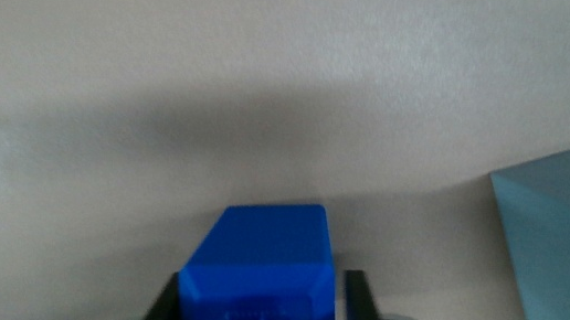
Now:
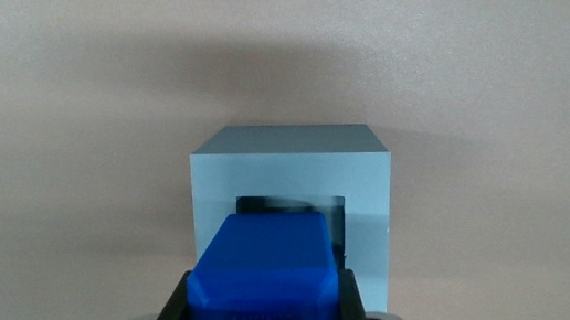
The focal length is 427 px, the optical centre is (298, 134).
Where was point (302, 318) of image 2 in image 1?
moved
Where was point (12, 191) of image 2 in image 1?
out of view
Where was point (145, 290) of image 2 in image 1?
out of view
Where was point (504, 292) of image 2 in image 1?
out of view
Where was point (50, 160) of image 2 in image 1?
hidden
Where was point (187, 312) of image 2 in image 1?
on the gripper
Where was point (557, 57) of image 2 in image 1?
out of view
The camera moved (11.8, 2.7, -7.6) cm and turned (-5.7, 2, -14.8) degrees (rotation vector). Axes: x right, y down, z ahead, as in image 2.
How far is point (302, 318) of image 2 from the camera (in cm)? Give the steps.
In image 1: it moved, so can't triangulate
Depth by eye ~ 12.5 cm
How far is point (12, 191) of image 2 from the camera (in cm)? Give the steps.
In image 1: out of view, so can't triangulate
Depth by eye ~ 27.8 cm
